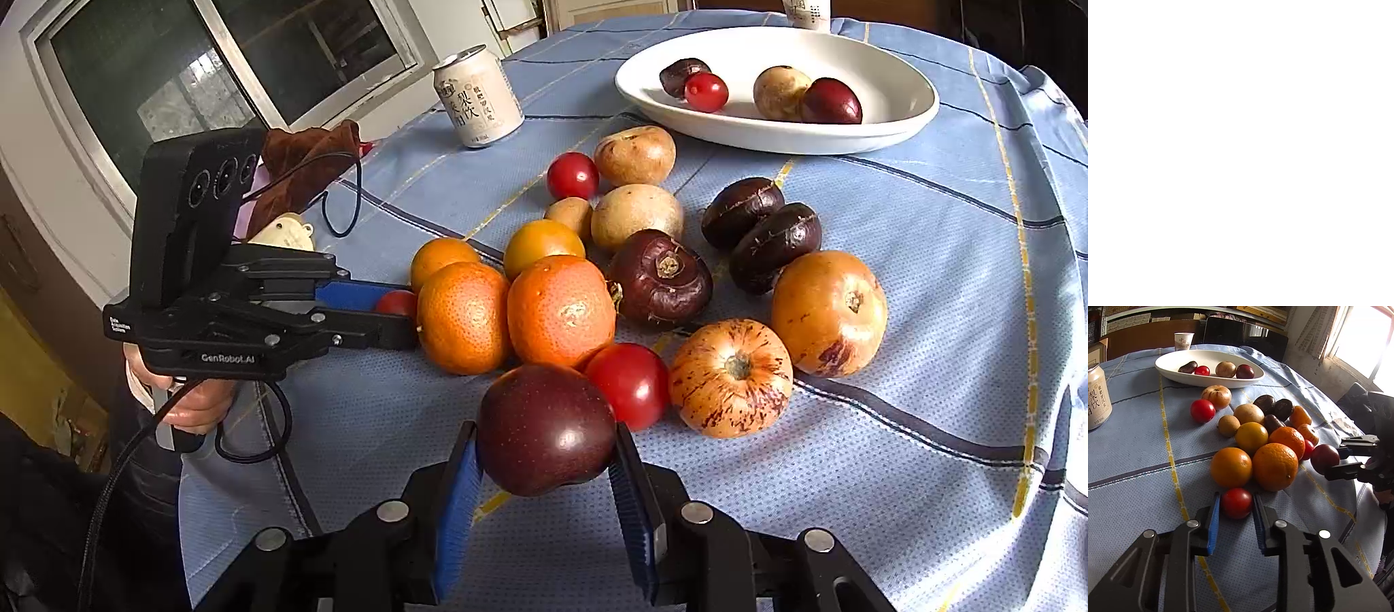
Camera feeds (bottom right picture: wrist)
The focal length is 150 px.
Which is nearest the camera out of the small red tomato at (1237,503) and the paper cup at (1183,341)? small red tomato
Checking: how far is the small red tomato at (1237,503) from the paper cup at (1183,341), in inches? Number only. 21.0
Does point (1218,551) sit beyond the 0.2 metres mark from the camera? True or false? false
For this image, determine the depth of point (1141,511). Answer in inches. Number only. 3.9
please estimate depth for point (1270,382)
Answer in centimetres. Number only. 36.0
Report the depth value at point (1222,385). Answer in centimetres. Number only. 22.3
